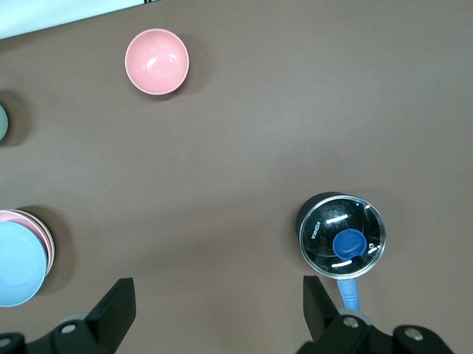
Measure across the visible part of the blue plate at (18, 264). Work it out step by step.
Actual size ≈ 17.7 cm
Opposite edges: (23, 226), (23, 302)
Size in pixels = 302 - 226 = 76 px
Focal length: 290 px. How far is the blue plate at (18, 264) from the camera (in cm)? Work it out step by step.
Distance from the camera = focal length · actual size / size in pixels = 290 · 17.7 / 76 = 67.5 cm
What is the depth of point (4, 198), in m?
0.705
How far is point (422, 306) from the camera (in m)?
0.660
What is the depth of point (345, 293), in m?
0.630
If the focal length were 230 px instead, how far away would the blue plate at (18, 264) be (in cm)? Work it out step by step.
Distance from the camera = focal length · actual size / size in pixels = 230 · 17.7 / 76 = 53.6 cm
